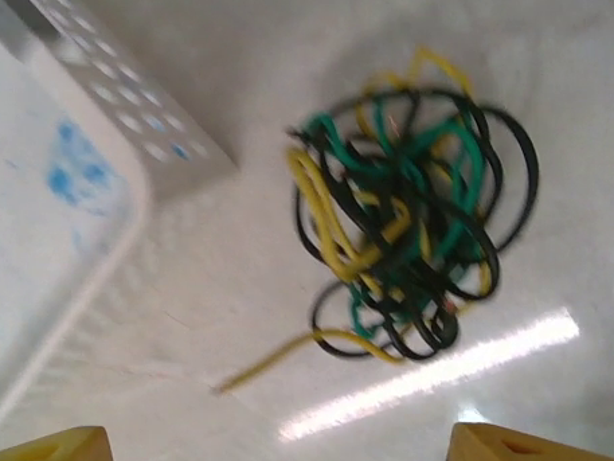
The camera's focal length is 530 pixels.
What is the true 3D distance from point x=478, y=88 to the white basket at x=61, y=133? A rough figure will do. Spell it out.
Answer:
Twenty centimetres.
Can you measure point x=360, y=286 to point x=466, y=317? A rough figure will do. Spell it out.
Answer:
Six centimetres.
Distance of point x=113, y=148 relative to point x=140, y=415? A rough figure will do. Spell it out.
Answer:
Nineteen centimetres.
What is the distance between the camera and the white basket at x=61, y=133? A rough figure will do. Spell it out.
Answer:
Twenty-six centimetres.
